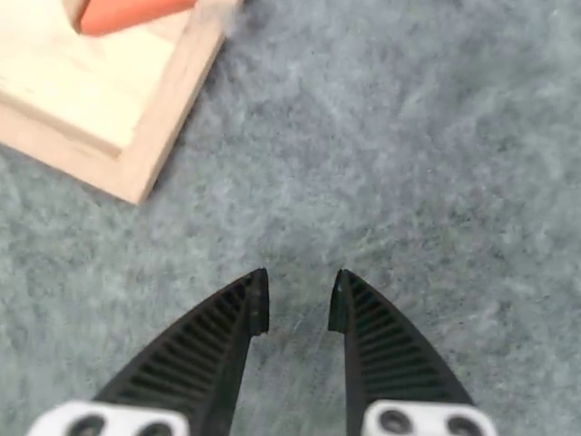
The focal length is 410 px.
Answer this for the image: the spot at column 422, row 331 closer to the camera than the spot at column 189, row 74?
Nope.

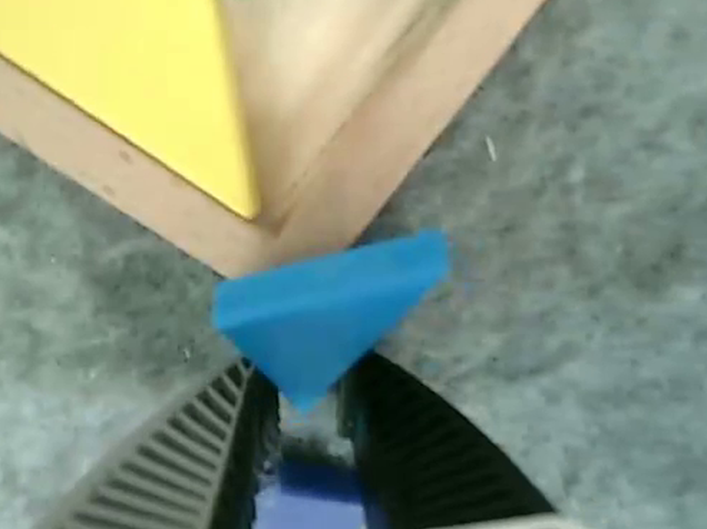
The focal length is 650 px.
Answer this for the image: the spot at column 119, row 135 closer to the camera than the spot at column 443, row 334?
Yep.

